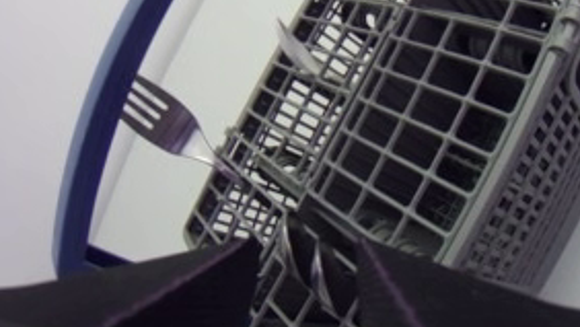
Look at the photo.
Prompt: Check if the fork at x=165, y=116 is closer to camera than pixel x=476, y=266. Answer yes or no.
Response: no

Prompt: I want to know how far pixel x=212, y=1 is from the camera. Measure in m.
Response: about 0.635m

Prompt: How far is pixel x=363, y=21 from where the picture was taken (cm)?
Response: about 20.8cm

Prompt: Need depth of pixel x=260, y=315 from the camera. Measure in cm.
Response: about 19.0cm

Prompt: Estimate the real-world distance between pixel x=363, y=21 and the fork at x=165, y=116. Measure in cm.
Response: about 10.6cm

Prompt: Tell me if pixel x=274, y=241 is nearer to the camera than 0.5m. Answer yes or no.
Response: yes

